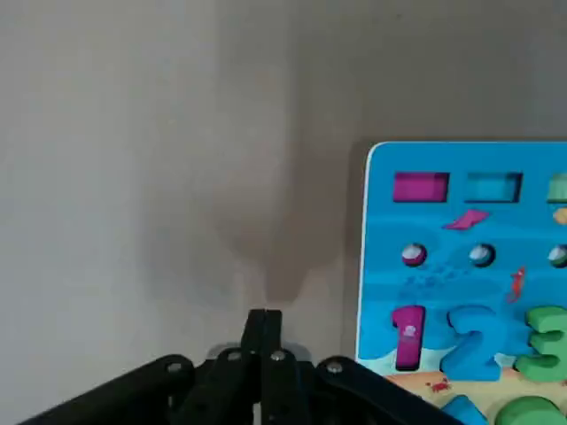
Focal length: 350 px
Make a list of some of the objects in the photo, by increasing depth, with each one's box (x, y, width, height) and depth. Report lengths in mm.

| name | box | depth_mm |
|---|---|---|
| blue wooden puzzle board | [356, 142, 211, 233] | 157 |
| blue puzzle piece | [440, 305, 67, 76] | 165 |
| magenta number one piece | [392, 305, 33, 66] | 170 |

